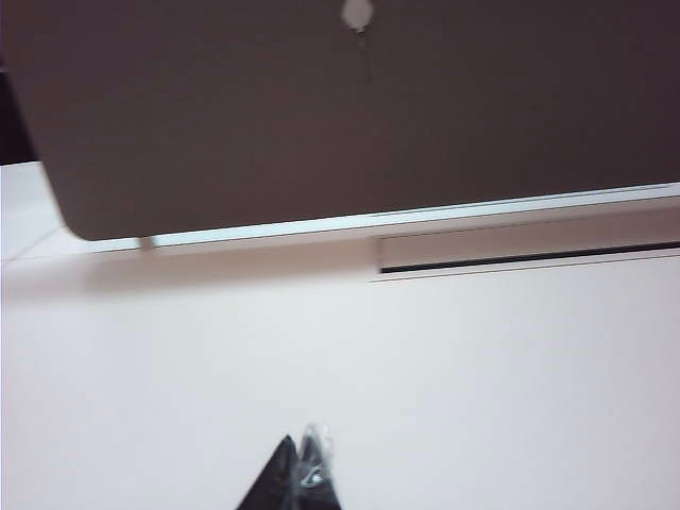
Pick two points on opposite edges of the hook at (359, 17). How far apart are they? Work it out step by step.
Physical size: about 3.3 cm
Endpoints: (341, 17), (372, 17)
Size in the image = 372 - 341 = 31 px
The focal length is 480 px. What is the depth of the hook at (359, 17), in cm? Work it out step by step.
Depth = focal length * physical size / size in the image = 480 * 3.3 / 31 = 51.1 cm
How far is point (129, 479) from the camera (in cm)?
30.8
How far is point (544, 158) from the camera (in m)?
0.574
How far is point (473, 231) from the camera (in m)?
0.586
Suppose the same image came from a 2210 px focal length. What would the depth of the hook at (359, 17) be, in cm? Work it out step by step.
Depth = focal length * physical size / size in the image = 2210 * 3.3 / 31 = 235.3 cm
